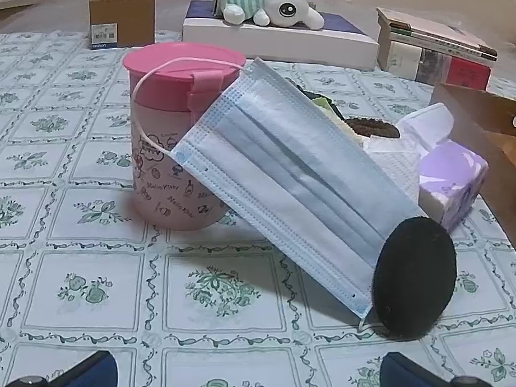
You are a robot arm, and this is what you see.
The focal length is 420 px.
With zero at the image's left edge, would a horizontal ruler reading at the pink cup exceed one at the blue face mask?
No

For someone standing opposite the camera and facing it, is the pink cup to their left or right of the blue face mask?
Right

